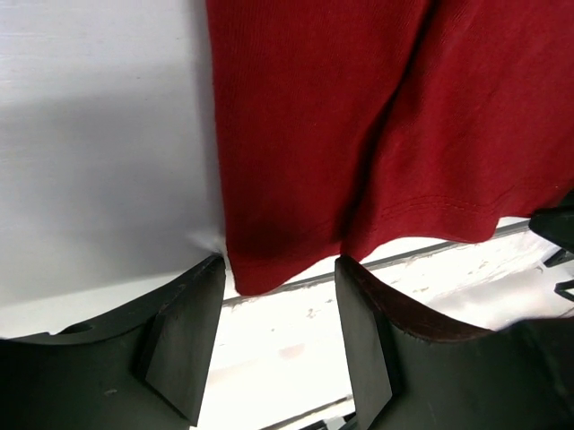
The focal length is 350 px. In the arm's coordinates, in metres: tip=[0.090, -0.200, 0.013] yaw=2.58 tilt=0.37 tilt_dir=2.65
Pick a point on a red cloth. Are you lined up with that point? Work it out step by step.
Red cloth: at (378, 121)
Going straight down, the gripper lands at: (275, 258)
Offset right in the image ≈ 0.038 m
Offset up in the image ≈ 0.058 m
Image right, in the arm's axes = (cos(yaw), sin(yaw)) = (cos(2.58), sin(2.58)) = (-0.846, 0.533)
Image up, in the arm's axes = (-sin(yaw), cos(yaw)) = (-0.533, -0.846)
Move = offset right × image right + offset up × image up = 0.038 × (-0.846, 0.533) + 0.058 × (-0.533, -0.846) = (-0.063, -0.029) m
New position = tip + move = (0.090, -0.200) + (-0.063, -0.029) = (0.027, -0.229) m
Distance to move = √((-0.063)² + (-0.029)²) = 0.069 m
Lined up (within 0.02 m)? 0.069 ≥ 0.02, so no
